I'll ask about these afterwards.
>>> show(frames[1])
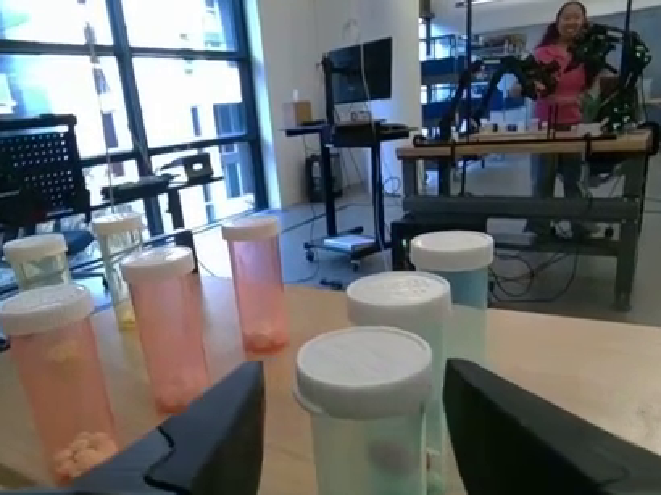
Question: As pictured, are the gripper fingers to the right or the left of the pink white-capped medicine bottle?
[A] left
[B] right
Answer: B

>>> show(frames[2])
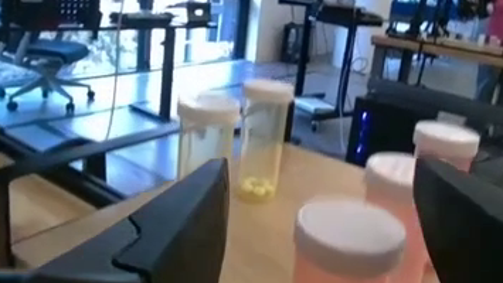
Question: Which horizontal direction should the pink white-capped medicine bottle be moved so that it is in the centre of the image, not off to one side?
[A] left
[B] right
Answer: A

